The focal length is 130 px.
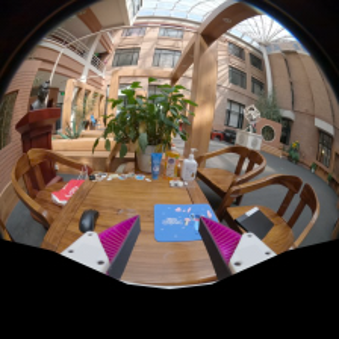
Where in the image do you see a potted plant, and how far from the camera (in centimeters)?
(147,118), 114.3 centimeters

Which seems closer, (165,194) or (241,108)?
(165,194)

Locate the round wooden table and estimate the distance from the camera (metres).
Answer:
[144,197], 0.609 metres

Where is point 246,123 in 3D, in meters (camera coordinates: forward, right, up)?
(7.221, 4.964, 2.981)

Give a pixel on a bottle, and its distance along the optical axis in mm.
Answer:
(190, 167), 786 mm

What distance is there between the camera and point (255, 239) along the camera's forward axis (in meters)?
0.082

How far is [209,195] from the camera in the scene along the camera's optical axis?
1.761 m

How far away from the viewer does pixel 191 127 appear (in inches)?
70.43

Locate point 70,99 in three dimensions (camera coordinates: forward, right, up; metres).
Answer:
(3.719, -4.200, 2.957)

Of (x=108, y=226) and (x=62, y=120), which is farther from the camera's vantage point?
(x=62, y=120)

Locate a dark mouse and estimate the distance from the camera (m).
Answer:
(88, 220), 0.372 m

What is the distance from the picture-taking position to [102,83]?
580.7 cm

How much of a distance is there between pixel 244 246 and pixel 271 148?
7.979 meters

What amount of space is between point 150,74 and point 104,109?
3820 mm

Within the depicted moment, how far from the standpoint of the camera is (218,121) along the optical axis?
7.304 metres

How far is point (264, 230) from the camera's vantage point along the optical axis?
59.6 centimetres

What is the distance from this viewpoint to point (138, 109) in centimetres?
104.0

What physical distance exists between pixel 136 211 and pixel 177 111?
2.973ft

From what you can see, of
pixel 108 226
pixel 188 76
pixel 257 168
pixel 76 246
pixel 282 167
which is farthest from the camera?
pixel 188 76

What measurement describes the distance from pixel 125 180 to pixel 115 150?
2.056 feet

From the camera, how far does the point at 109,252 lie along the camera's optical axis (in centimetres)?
7.9
